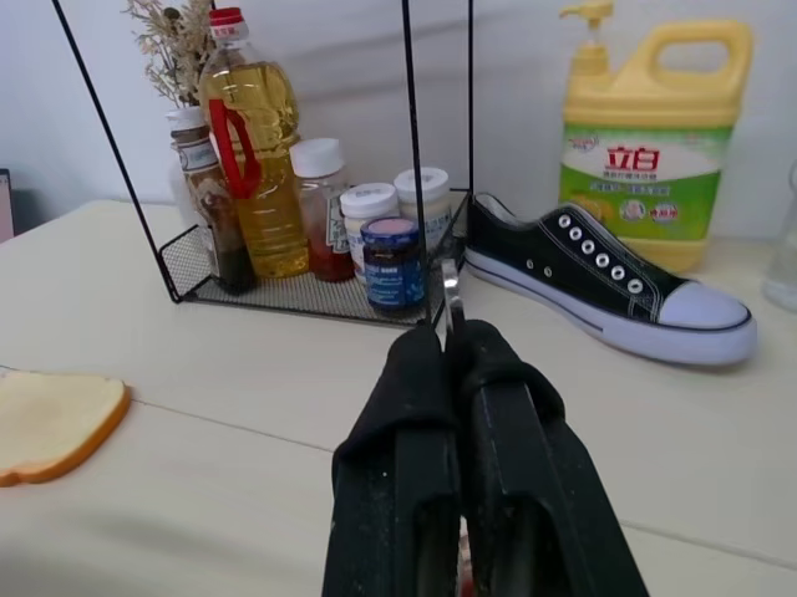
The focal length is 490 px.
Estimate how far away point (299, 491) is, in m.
0.313
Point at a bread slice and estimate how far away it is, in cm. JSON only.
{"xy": [56, 417], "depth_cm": 37.9}
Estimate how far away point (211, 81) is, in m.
0.449
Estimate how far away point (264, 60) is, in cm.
47.2
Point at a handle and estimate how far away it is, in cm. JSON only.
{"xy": [242, 185], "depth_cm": 48.8}
